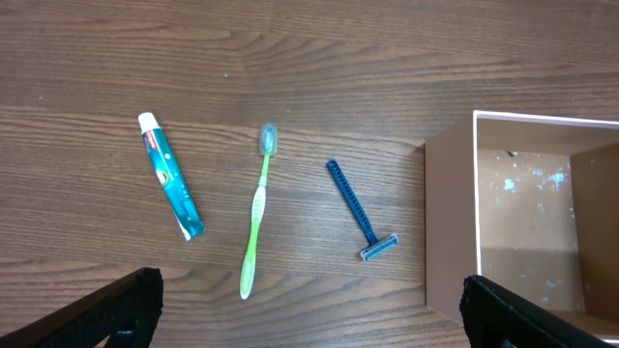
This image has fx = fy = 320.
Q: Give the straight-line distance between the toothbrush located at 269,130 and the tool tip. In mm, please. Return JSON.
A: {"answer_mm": 260}
